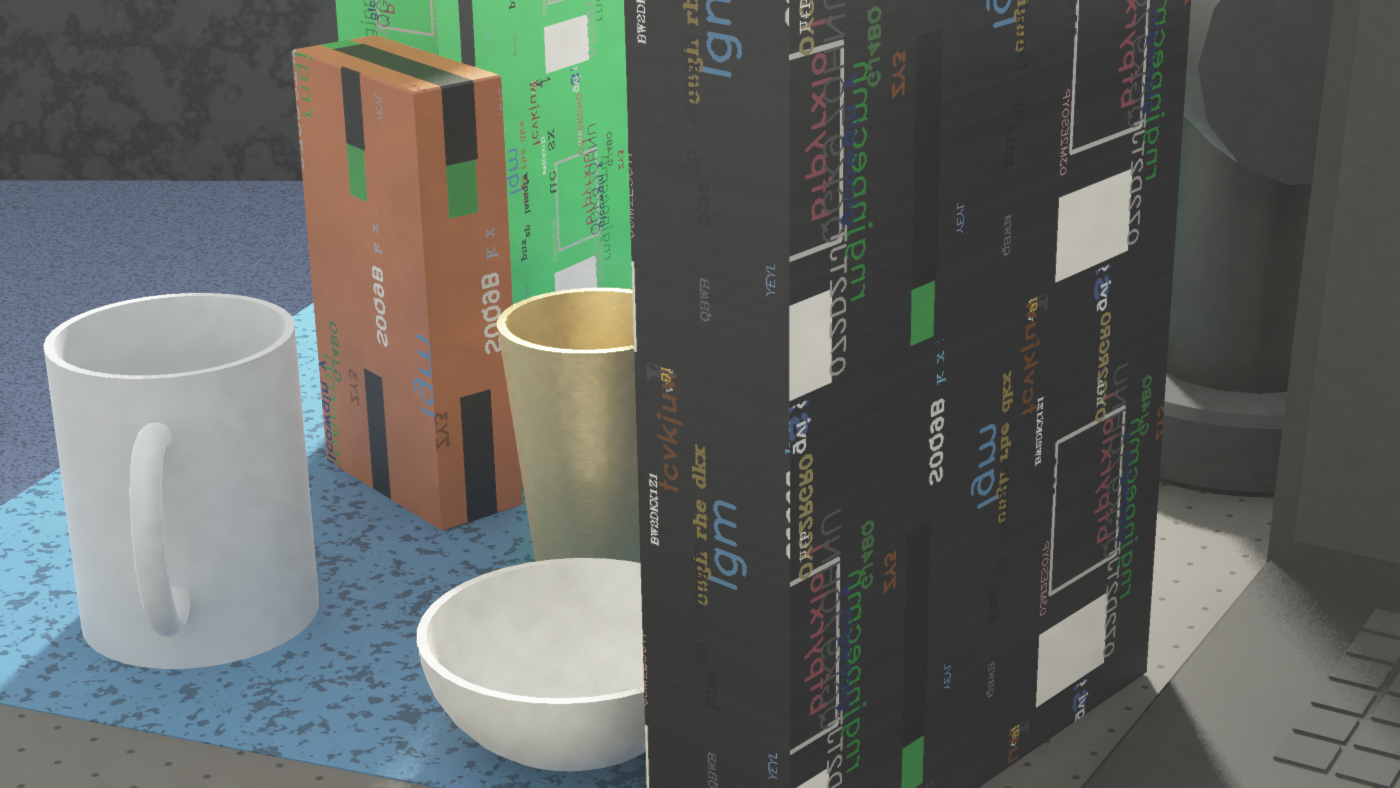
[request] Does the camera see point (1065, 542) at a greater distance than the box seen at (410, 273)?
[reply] No.
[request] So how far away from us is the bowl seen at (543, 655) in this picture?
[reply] 75.0 cm.
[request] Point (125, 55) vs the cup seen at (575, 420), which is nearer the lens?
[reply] The cup seen at (575, 420).
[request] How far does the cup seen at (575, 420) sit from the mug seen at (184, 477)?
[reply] 13.3 cm.
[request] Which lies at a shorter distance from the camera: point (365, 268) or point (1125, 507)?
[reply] Point (1125, 507).
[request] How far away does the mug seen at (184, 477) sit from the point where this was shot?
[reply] 74.4 cm.
